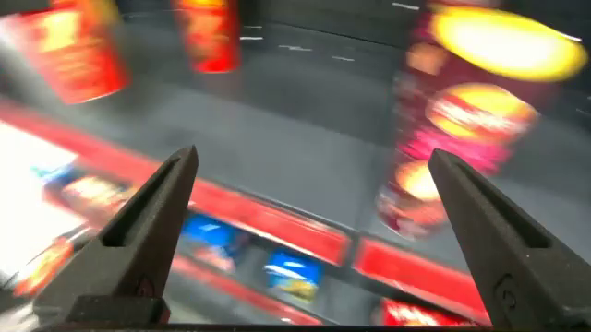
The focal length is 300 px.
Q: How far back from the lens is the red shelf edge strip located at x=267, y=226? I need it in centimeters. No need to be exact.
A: Roughly 35 cm.
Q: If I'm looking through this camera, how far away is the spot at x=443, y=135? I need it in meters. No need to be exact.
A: 0.22 m, roughly.
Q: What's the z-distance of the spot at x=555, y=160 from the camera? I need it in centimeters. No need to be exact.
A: Depth: 37 cm.
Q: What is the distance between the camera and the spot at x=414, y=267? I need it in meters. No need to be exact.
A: Roughly 0.31 m from the viewpoint.
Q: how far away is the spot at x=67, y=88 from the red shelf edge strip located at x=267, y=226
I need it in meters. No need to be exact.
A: My estimate is 0.37 m.
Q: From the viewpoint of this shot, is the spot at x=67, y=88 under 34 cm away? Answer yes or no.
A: no
